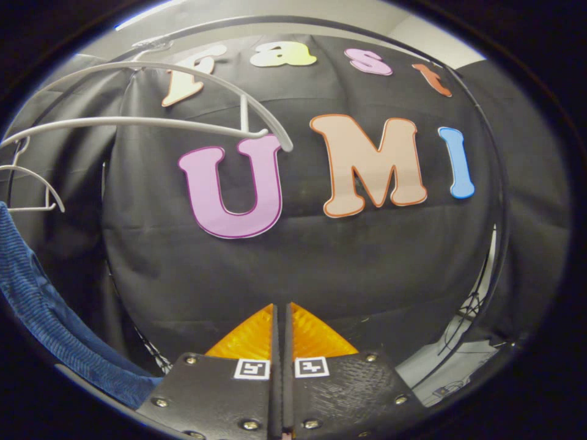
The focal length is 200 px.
> Give me the range from the camera to pixel x=175, y=153. Answer in centimetres. Round it.
Roughly 46 centimetres.
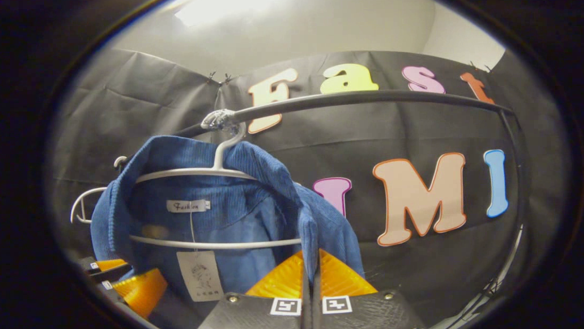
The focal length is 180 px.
> Give me the range from the camera to pixel x=389, y=225. Answer in centimetres. Round it.
Roughly 41 centimetres.
